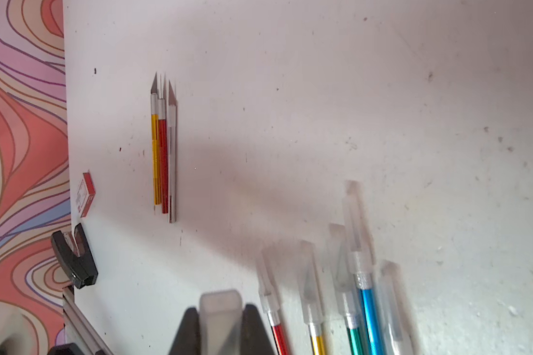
### How far is the translucent protective cap at <313, 313> beyond where the jaws currently end, along the gripper axis? In millimetres, please. A rough figure will do. Spell it out.
Eighty millimetres

### Relative to my gripper, is the translucent protective cap at <313, 313> on the left or the right?
Right

